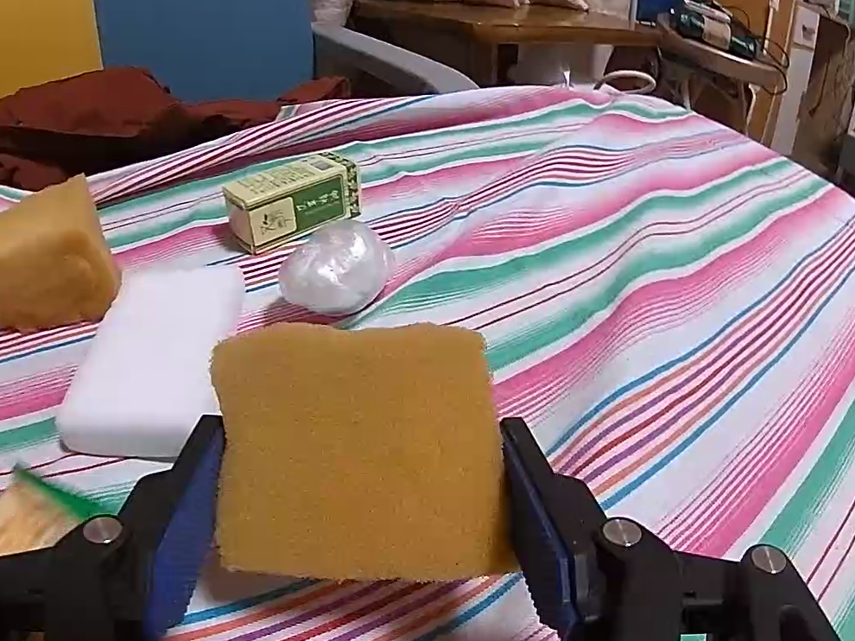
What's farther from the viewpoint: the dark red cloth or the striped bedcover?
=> the dark red cloth
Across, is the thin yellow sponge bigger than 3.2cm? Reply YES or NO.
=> YES
